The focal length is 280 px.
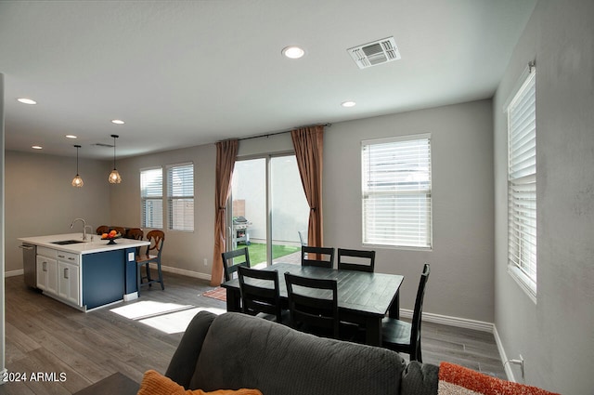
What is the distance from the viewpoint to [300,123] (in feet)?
13.6

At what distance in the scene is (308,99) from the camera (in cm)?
320

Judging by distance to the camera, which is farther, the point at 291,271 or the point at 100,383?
the point at 291,271

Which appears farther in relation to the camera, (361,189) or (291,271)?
(361,189)

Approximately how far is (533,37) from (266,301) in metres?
2.60

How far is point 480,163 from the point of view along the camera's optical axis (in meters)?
3.25

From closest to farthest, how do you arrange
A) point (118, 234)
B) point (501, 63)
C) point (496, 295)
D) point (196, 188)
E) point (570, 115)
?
point (570, 115)
point (501, 63)
point (496, 295)
point (118, 234)
point (196, 188)

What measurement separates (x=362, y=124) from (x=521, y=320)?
2780mm

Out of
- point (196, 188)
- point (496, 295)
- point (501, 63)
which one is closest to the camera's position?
point (501, 63)

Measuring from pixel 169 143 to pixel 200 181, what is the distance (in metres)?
0.94

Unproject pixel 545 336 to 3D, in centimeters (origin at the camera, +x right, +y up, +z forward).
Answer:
(137, -77, 156)

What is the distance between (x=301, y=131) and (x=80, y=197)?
6.29 metres

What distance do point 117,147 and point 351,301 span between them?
18.9 feet

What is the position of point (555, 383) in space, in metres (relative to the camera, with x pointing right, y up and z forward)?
(1.28, -0.92, 1.40)

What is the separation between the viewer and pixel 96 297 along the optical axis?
160 inches

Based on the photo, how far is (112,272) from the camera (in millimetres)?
4270

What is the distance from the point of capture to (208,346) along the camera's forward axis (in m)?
1.34

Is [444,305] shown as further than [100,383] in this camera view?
Yes

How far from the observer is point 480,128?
325 cm

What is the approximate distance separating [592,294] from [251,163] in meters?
4.57

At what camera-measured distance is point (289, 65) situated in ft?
7.77

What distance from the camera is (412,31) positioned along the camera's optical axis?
190 centimetres

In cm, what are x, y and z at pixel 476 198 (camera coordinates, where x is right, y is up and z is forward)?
(209, -1, 328)
